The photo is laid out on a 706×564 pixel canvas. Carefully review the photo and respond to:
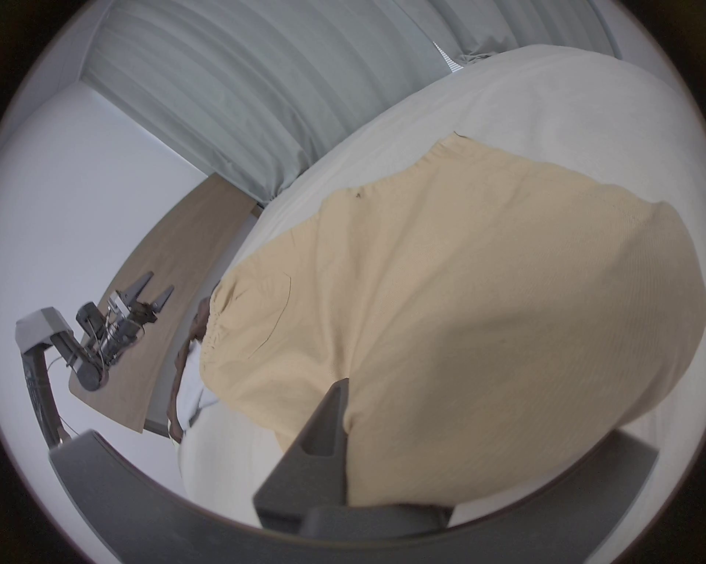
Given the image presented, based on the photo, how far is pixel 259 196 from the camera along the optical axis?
1.21 meters

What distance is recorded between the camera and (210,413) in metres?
0.25

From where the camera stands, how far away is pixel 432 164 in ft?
0.54

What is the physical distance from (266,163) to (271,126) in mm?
252

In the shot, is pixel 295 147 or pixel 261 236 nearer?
pixel 261 236

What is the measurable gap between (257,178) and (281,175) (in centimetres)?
17.4

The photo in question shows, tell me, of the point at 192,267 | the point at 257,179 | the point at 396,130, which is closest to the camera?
the point at 396,130

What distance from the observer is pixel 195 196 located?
2.962 feet

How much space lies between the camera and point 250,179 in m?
1.12

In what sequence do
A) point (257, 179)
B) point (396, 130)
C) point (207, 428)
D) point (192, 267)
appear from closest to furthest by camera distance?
point (207, 428) < point (396, 130) < point (192, 267) < point (257, 179)

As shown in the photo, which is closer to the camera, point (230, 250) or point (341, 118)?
point (341, 118)

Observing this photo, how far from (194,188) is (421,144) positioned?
134.6 centimetres

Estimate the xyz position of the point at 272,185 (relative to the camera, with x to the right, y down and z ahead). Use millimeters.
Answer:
(-545, -665, 1156)

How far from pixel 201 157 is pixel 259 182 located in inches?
18.15

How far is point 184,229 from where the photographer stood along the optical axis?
817mm

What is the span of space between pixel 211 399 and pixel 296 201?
578 millimetres

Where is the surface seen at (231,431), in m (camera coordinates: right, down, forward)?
(-0.157, 0.193, 0.180)

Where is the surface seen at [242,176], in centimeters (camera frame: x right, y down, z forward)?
(-76.3, -74.2, 110.7)

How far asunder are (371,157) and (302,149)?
865 mm

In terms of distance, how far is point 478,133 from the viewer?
6.46 inches

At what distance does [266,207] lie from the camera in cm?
128.1

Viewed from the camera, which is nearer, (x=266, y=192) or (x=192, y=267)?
(x=192, y=267)

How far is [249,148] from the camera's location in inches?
37.65
